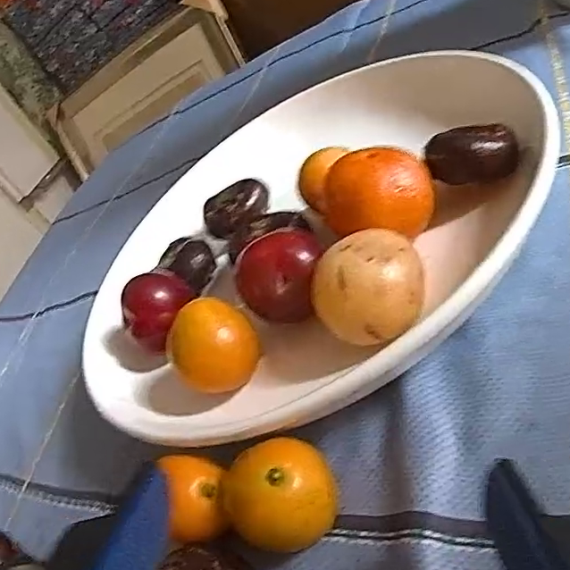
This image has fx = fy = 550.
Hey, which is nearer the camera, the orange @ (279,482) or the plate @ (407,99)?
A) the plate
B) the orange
B
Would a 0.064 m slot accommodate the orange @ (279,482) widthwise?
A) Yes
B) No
A
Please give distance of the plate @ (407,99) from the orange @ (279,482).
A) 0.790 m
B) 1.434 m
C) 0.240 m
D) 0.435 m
C
